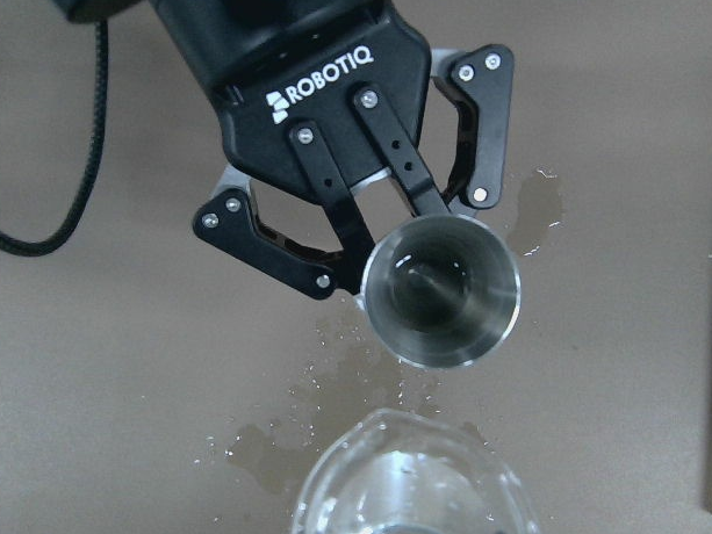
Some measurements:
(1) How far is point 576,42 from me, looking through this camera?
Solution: Estimated at 38.1 cm.
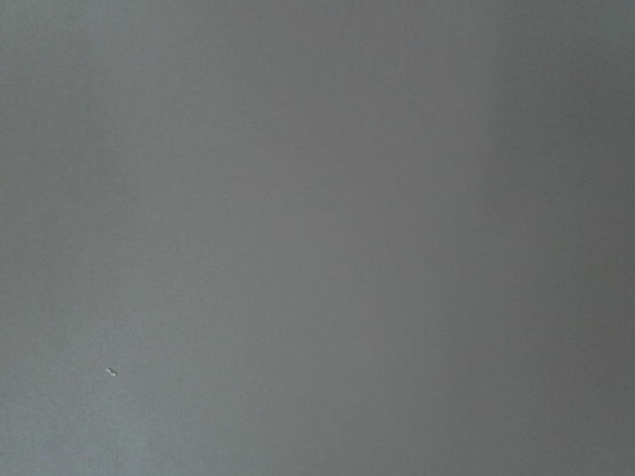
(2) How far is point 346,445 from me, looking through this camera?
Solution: Estimated at 33.4 cm.
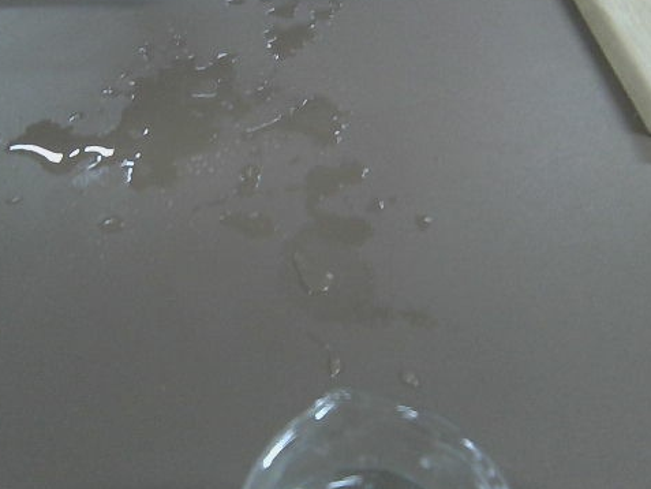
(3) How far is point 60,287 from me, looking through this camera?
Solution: Estimated at 26.4 cm.
